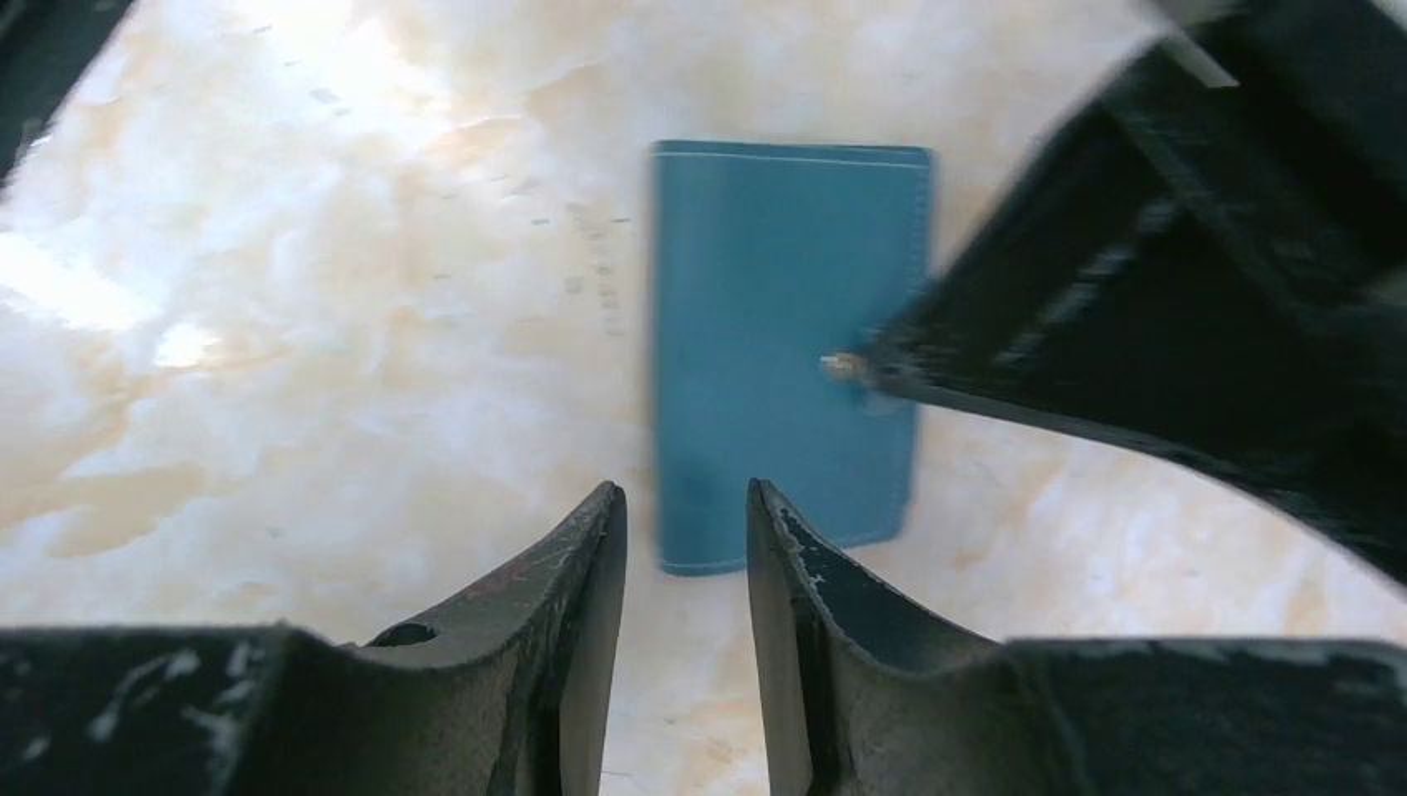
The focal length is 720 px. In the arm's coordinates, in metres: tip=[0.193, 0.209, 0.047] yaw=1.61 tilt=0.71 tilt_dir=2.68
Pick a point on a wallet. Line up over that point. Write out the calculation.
Wallet: at (788, 256)
Where the gripper would land: (630, 448)
Offset right in the picture ≈ 0.041 m
Offset up in the picture ≈ 0.047 m
Picture right, in the arm's axes = (cos(yaw), sin(yaw)) = (cos(1.61), sin(1.61)) = (-0.039, 0.999)
Picture up, in the arm's axes = (-sin(yaw), cos(yaw)) = (-0.999, -0.039)
Move = offset right * picture right + offset up * picture up = 0.041 * (-0.039, 0.999) + 0.047 * (-0.999, -0.039) = (-0.049, 0.039) m
Target = tip + move = (0.193, 0.209) + (-0.049, 0.039) = (0.144, 0.248) m
Length of the move = sqrt((-0.049)^2 + 0.039^2) = 0.063 m
Lined up before the move (within 0.02 m)? 0.063 >= 0.02, so no
